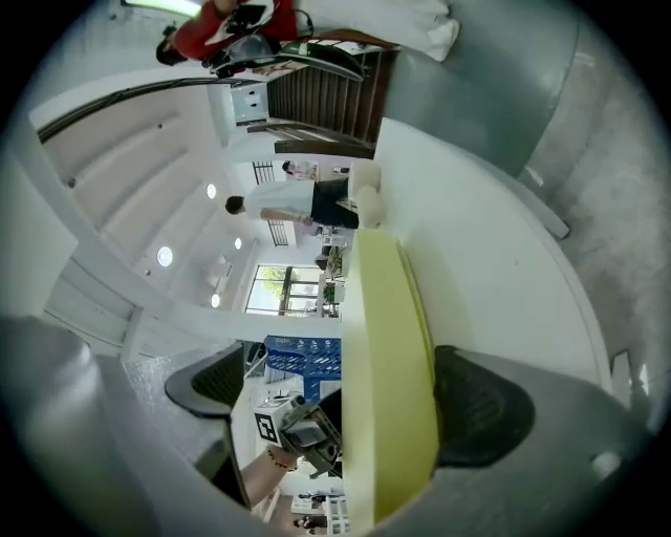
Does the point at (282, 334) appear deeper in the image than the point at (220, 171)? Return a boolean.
False

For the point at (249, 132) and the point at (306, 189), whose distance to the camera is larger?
The point at (249, 132)

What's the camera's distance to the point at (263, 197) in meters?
1.23 m

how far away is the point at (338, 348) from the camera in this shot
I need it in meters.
0.52 m

